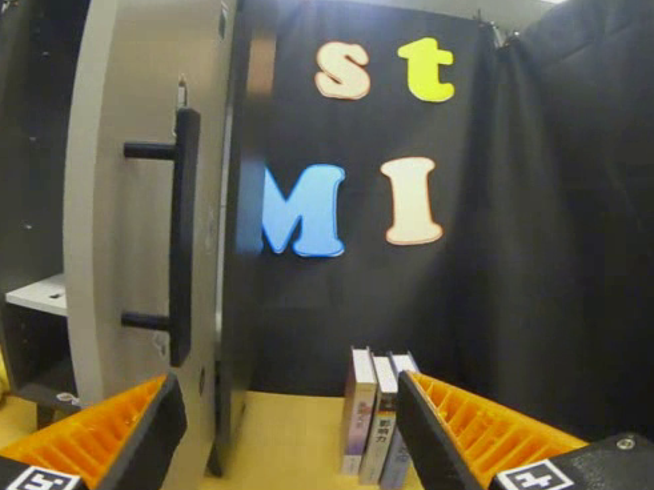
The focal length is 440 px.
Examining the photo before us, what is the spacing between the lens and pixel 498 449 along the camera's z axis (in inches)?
3.89

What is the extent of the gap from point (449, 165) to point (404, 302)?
0.485m

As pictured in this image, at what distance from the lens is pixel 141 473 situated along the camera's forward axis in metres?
0.100

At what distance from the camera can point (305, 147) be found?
1200 millimetres

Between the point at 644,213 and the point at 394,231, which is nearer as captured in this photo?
the point at 644,213

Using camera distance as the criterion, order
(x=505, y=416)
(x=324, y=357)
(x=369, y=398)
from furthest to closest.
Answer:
(x=324, y=357) → (x=369, y=398) → (x=505, y=416)

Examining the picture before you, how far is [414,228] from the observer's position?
1.216 m

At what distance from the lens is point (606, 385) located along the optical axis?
2.333ft

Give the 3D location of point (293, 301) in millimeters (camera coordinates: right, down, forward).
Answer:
(-91, 182, 1183)

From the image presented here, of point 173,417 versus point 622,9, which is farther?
point 622,9

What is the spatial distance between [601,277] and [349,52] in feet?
3.420

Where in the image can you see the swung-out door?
(132, 140)

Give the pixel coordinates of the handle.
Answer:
[181, 232]

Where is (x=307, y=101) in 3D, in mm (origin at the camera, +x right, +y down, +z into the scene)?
(-55, -485, 1203)

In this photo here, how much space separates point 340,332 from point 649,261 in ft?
2.696

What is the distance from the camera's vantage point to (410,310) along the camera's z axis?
119.9 cm

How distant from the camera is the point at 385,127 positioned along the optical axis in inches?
48.56

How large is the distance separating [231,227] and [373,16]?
3.831 ft

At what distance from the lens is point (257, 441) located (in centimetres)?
77.6
